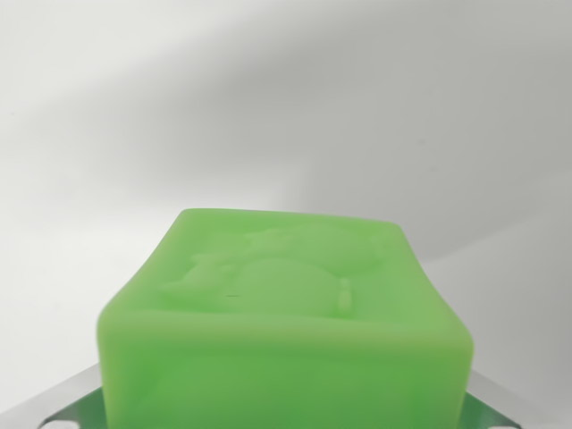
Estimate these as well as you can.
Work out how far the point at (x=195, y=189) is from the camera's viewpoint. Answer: 16.8 cm
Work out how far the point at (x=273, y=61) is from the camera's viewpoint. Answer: 15.3 cm
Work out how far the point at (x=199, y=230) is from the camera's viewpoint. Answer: 9.3 cm
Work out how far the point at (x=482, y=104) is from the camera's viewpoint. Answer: 15.6 cm
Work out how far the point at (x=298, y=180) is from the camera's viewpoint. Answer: 16.6 cm
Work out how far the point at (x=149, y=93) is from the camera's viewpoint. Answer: 15.7 cm
